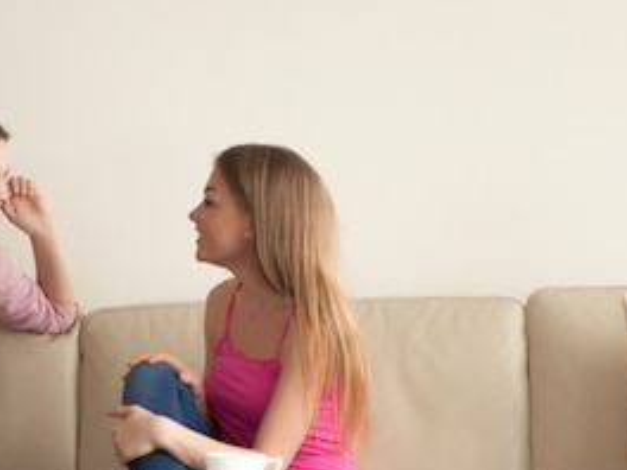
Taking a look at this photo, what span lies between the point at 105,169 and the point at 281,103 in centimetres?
41

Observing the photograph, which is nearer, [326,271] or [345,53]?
[326,271]

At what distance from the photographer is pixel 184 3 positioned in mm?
4177

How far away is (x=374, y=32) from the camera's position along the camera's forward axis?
4151mm

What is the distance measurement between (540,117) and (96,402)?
114 cm

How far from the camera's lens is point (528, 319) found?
3826 mm

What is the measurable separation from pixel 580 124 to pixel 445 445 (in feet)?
2.70

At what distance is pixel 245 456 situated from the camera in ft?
8.57

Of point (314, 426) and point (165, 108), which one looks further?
point (165, 108)

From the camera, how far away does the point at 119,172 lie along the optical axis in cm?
417

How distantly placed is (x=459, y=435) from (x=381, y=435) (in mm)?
151

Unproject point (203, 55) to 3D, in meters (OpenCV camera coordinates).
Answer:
(-0.24, -0.39, 4.17)

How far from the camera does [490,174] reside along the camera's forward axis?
4.12 m

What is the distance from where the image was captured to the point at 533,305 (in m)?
3.83

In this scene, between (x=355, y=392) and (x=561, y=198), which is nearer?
(x=355, y=392)

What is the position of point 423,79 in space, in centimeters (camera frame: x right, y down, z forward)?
(24, -34, 414)

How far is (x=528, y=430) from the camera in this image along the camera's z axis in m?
3.76

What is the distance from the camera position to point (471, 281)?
163 inches

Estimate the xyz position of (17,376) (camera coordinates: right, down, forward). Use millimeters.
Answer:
(-585, 279, 3788)

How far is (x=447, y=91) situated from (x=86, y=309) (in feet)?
3.00

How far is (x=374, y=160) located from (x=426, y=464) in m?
0.75
